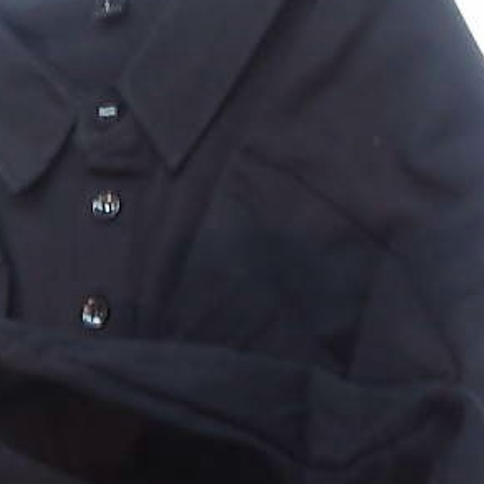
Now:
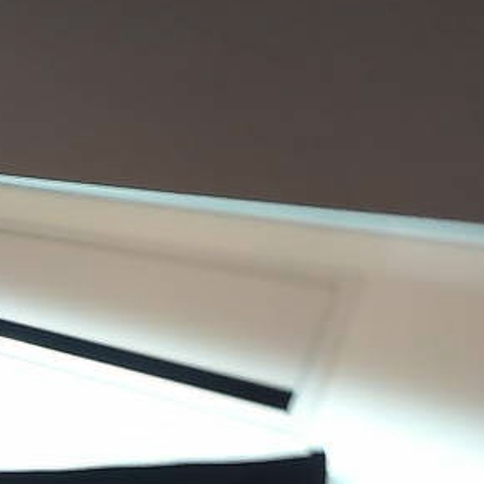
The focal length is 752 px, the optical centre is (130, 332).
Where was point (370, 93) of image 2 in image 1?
out of view
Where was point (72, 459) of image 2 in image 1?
out of view
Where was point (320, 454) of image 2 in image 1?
out of view
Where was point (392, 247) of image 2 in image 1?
out of view
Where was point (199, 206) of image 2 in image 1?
out of view
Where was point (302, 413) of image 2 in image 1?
out of view
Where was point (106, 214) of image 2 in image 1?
out of view
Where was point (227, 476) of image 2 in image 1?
out of view
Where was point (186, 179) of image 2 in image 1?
out of view
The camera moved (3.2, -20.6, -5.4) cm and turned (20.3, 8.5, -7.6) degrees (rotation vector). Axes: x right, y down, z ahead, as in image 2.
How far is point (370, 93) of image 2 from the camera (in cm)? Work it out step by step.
Same point in image 1: out of view, so can't triangulate
Depth ~ 39.1 cm
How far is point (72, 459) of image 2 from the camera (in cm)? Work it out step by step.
Same point in image 1: out of view, so can't triangulate
Depth ~ 48.4 cm
